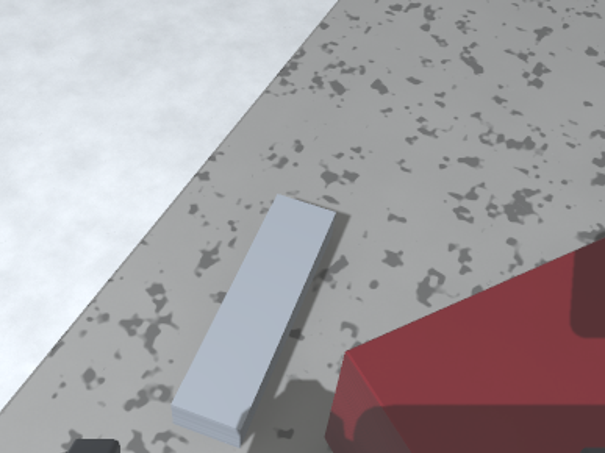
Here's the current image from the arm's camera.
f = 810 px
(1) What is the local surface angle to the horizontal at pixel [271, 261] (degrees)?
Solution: 0
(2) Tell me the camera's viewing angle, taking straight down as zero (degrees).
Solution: 40
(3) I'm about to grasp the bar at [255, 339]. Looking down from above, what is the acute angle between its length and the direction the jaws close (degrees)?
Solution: 72
